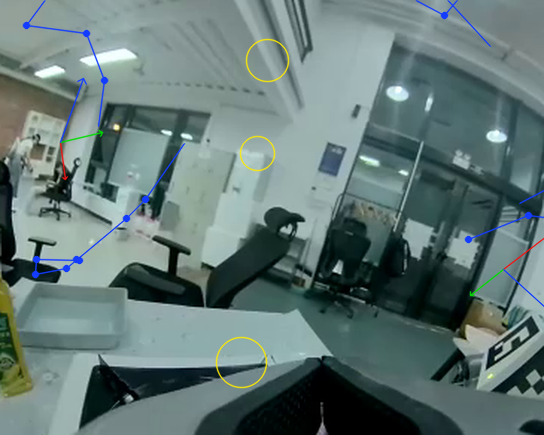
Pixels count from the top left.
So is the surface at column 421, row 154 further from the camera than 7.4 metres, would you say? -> No
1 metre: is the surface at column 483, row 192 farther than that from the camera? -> Yes
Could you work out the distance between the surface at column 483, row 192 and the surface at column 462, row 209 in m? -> 0.50 metres
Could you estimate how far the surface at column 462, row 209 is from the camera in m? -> 2.78 metres
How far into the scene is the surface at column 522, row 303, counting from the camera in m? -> 2.14 metres
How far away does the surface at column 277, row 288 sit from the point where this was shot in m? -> 2.87 metres
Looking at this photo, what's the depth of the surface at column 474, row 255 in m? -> 2.68 metres
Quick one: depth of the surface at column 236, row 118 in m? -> 3.58 metres
